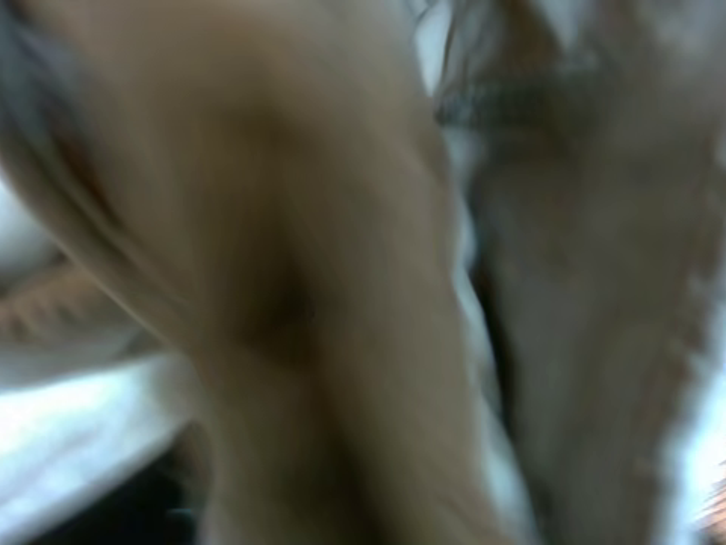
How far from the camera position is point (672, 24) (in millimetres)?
165

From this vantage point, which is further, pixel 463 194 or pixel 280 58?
pixel 463 194

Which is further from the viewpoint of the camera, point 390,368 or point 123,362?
point 123,362

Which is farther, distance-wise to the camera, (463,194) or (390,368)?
(463,194)

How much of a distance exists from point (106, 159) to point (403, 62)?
0.314 ft

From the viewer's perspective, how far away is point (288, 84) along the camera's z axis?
14.5 centimetres

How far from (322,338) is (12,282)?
10.9cm

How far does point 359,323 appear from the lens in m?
0.155

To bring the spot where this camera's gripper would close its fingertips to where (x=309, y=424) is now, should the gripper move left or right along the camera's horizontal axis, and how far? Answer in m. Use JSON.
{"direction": "left", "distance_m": 0.020}

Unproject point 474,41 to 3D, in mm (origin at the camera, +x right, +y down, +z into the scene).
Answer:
(38, -78, 164)

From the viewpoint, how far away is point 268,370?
160 millimetres

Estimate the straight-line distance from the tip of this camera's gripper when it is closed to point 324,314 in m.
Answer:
0.068

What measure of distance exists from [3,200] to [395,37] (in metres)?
0.136

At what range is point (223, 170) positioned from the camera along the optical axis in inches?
5.87

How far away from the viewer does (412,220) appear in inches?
6.34

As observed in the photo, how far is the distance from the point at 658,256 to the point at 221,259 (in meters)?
0.163

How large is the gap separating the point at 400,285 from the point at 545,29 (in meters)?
0.101

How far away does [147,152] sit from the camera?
5.76 inches

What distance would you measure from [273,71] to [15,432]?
0.174 m

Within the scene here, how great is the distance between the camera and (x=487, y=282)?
0.194 meters

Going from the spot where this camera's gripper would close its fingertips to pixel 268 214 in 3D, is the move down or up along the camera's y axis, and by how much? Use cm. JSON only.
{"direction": "up", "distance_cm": 5.2}

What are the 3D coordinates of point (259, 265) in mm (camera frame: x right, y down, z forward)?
(-32, -2, 156)

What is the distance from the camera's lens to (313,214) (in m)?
0.153

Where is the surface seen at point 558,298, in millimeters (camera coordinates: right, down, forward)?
(77, 10, 190)

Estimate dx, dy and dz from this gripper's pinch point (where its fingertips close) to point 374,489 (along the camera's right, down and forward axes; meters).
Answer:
(0.000, 0.033, 0.057)
